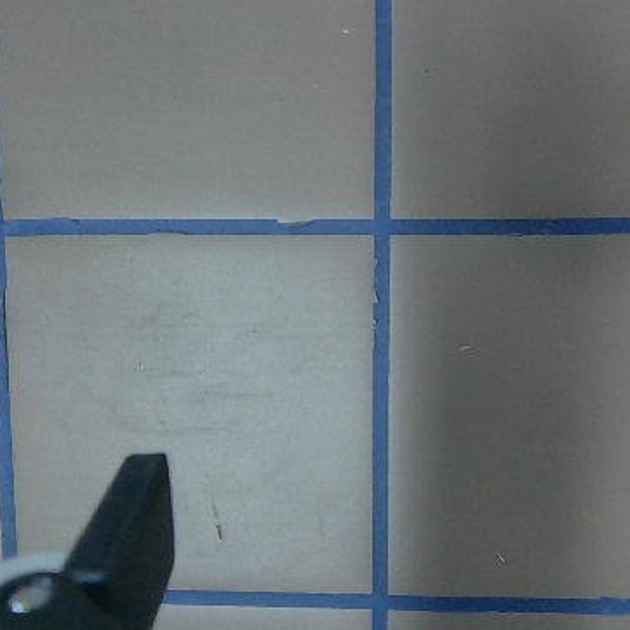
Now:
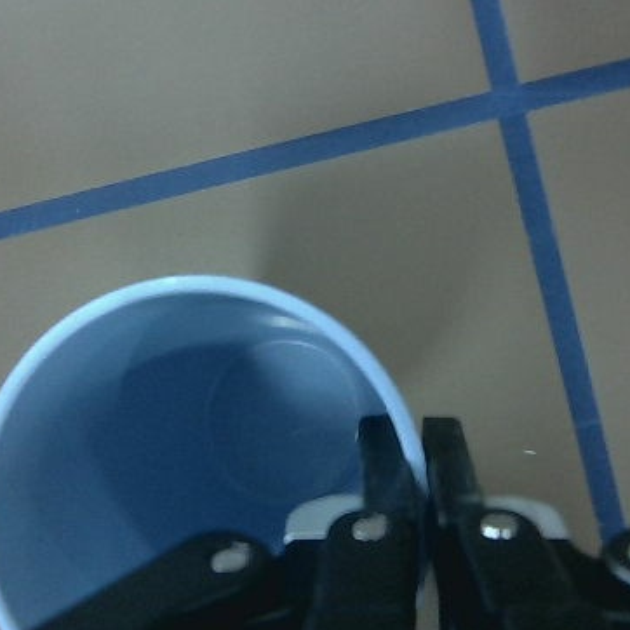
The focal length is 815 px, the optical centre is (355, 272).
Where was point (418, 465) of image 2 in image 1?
moved
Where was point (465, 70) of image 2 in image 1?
out of view
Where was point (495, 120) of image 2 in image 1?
out of view
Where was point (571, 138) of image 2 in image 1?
out of view
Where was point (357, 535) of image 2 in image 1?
on the gripper
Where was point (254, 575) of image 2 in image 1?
on the gripper
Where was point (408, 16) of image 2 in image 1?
out of view
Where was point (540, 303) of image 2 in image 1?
out of view
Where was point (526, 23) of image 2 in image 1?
out of view
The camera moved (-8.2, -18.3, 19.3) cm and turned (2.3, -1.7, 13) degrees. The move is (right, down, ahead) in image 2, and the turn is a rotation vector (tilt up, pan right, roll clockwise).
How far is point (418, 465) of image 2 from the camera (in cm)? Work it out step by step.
In image 1: it moved, so can't triangulate
Estimated depth ≈ 14.2 cm
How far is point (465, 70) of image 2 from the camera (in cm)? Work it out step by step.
In image 1: out of view, so can't triangulate
Estimated depth ≈ 28.3 cm
